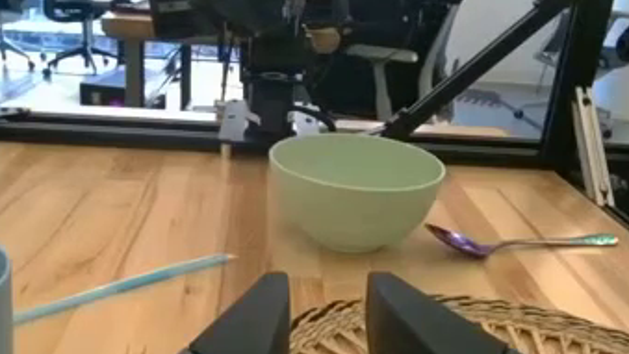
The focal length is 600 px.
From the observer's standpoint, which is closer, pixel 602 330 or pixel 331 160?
pixel 602 330

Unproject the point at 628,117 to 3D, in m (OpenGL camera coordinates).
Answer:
(2.075, 0.391, -4.129)

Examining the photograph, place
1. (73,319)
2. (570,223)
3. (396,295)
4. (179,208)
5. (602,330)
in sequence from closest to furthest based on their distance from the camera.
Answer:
(396,295), (73,319), (602,330), (179,208), (570,223)

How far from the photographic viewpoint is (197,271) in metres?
0.480

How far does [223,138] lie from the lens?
74.9 centimetres

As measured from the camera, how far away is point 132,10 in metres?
2.085

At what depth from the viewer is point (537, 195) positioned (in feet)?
2.327

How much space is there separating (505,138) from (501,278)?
37.8cm

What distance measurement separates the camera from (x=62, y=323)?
39.8 centimetres

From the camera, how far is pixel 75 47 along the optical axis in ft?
14.953

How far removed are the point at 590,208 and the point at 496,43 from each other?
222 mm

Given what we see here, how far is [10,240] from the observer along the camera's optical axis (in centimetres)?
49.9

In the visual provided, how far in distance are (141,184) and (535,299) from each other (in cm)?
40.4

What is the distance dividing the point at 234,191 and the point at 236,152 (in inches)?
4.96

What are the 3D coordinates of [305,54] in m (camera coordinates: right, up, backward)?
(-0.012, 0.143, -0.713)

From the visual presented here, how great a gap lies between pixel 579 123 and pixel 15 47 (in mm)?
4614

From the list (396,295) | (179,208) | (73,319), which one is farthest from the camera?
(179,208)

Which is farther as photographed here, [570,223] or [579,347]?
[570,223]

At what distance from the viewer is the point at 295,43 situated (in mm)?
694

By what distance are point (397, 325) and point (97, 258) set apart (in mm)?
445

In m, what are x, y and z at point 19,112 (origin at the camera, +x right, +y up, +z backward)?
(-0.403, 0.089, -0.797)

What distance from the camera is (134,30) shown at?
1.958 metres

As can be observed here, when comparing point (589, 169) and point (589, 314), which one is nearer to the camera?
point (589, 314)
